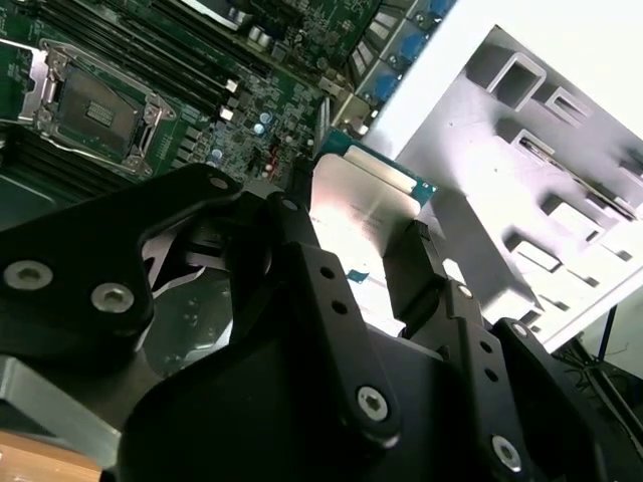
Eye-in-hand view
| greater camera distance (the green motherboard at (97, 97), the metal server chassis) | green motherboard |
